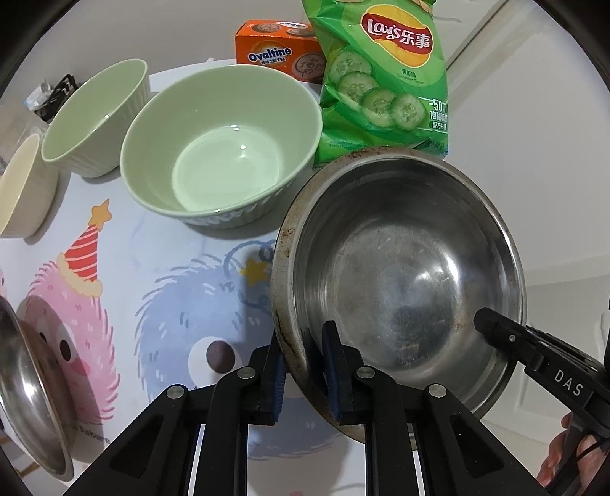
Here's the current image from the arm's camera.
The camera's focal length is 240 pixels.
what is distance of the spot at (327, 111) to the camera
Answer in a sentence.
=> I'd estimate 0.139 m.
distance camera the spot at (401, 340)
Tell me briefly.
=> Roughly 0.153 m.
depth of the spot at (192, 219)
Tell me briefly.
=> Looks like 0.104 m.
Please compute the straight-line distance between the spot at (401, 340) and the spot at (457, 212). Tell me briefly.
=> Around 0.105 m, point to point.
I want the one farther from the camera, the spot at (397, 163) or the spot at (457, 212). Tell me briefly.
=> The spot at (457, 212).
In this picture, how far from the camera is the spot at (476, 316)? Answer in a sentence.
=> It's roughly 0.141 m from the lens.
depth of the spot at (270, 143)
Answer in a sentence.
=> It's about 0.164 m away.
How far off is the spot at (397, 163) from the spot at (270, 143)? Answer in a sentence.
=> That's roughly 0.098 m.
